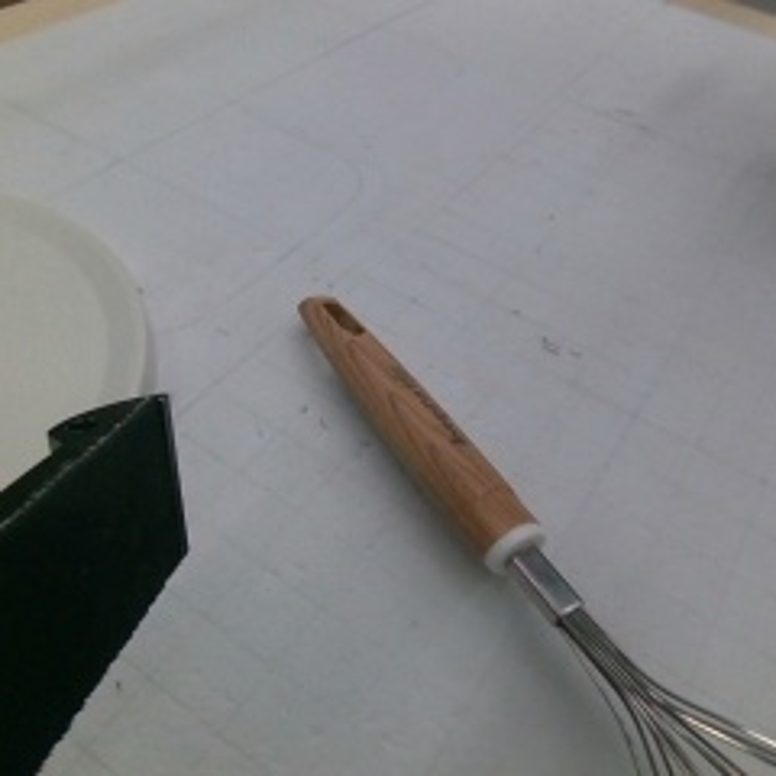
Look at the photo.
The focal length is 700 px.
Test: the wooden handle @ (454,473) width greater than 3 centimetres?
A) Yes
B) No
B)
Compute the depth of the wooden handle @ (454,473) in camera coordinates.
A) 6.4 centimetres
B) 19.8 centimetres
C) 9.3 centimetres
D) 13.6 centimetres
B)
